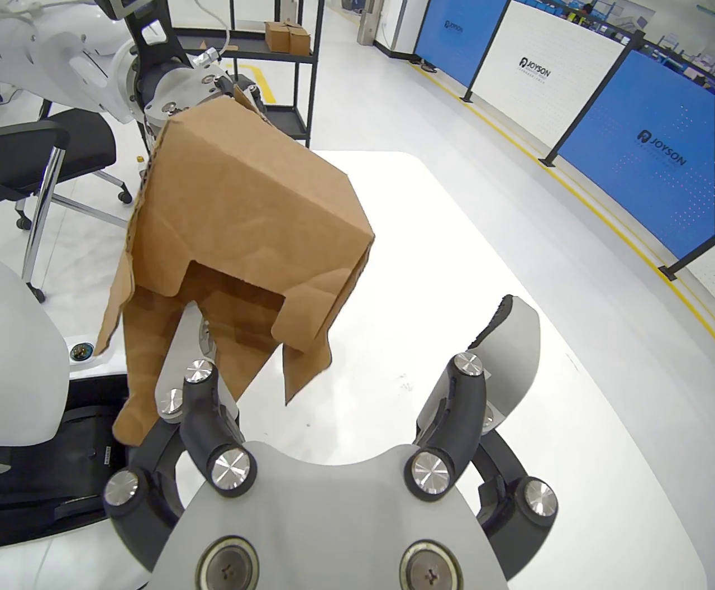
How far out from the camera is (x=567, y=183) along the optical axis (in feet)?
7.47

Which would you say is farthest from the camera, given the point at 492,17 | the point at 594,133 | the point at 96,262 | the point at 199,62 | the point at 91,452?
the point at 492,17

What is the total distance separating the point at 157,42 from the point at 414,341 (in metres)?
0.43

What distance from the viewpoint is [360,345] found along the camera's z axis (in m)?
0.38

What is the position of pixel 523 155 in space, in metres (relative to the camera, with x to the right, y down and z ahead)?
(1.825, -1.354, 2.462)

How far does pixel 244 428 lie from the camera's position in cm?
30.4

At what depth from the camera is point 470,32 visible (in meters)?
2.77

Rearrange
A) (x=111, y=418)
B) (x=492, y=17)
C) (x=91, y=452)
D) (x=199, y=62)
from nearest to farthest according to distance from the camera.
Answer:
(x=199, y=62) < (x=91, y=452) < (x=111, y=418) < (x=492, y=17)

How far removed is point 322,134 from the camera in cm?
202.3

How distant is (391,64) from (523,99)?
1.90 m

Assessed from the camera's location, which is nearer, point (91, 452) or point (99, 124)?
point (91, 452)

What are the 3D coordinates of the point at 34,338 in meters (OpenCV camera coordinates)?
(-0.330, 0.048, 0.286)

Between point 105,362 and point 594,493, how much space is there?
0.91 meters

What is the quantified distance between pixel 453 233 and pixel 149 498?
59.4 centimetres

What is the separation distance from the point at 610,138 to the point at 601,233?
86.7 cm

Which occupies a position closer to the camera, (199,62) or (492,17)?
(199,62)

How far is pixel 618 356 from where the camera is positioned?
4.109 ft

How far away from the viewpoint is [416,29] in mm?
3365

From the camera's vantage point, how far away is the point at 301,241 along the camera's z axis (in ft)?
0.37

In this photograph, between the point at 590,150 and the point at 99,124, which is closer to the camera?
the point at 99,124

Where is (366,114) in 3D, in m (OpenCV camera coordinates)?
(0.268, -1.628, 2.372)

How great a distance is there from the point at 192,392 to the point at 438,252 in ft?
1.67

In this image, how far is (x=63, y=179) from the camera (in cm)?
86.2
